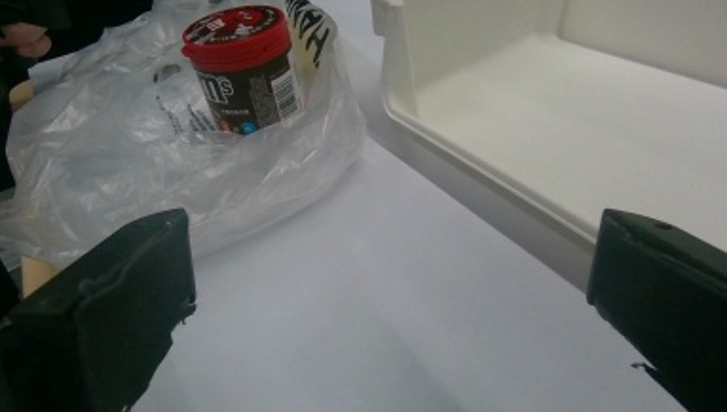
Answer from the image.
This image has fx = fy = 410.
viewer distance to the empty white bin near (399, 29) - 233 millimeters
viewer distance to point (382, 397) - 157 millimeters
viewer distance to the red-lidded candy tub near (243, 71) - 239 millimeters
viewer distance to point (600, 340) - 169 millimeters
viewer distance to point (661, 114) - 262 millimeters
viewer distance to point (8, 215) - 186 millimeters
sensor-to-point (467, 48) distance - 313 millimeters
more distant: point (431, 386) or point (384, 14) - point (384, 14)
